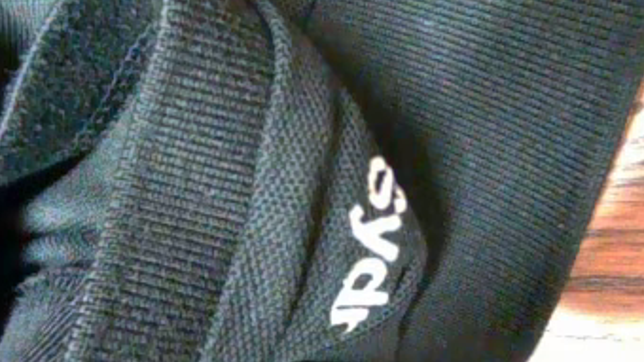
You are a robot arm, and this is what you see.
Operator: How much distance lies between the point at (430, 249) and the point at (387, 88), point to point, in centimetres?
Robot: 2.7
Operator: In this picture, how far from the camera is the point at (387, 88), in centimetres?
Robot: 9.9
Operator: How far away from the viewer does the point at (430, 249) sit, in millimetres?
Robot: 102
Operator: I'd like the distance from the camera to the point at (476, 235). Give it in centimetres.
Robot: 10.0
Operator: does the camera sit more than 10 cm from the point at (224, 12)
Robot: Nope
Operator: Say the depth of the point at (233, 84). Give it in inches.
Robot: 2.8
